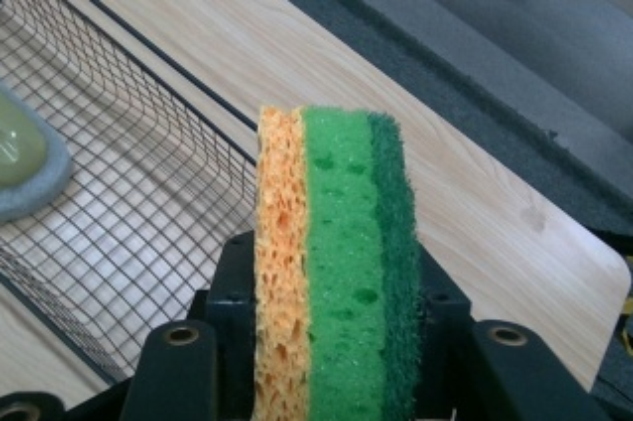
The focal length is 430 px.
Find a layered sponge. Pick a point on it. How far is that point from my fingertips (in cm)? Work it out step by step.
Where the fingertips would meet: at (316, 271), depth ≈ 11.2 cm
Layered sponge: at (334, 235), depth ≈ 7.4 cm
Ahead = object depth - fingertip depth = 7.4 - 11.2 = -3.8 cm
Right of the fingertips ≈ 0.0 cm
Down from the fingertips ≈ -0.9 cm
Total distance = sqrt(ahead^2 + right^2 + down^2) = sqrt((-3.8)^2 + 0.0^2 + (-0.9)^2) = 3.9 cm
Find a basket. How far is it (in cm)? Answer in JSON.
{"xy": [104, 263], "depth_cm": 29.9}
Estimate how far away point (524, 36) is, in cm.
136.7
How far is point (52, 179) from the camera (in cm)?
29.3
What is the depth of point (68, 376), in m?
0.270
